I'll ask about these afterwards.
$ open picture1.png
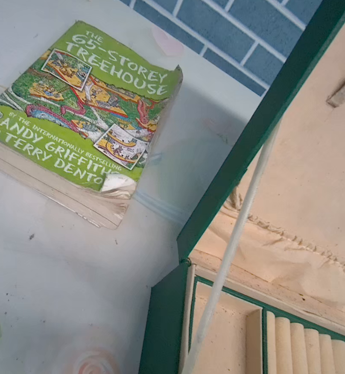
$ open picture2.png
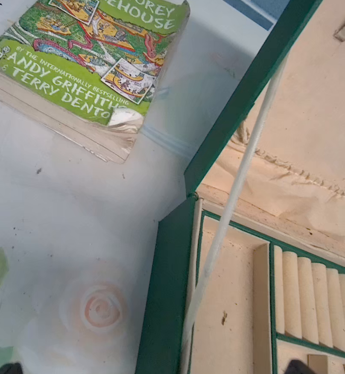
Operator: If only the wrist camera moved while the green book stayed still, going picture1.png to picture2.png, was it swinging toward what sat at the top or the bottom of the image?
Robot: the bottom
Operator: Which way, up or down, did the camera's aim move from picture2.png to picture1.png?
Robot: up
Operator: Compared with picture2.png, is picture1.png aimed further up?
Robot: yes
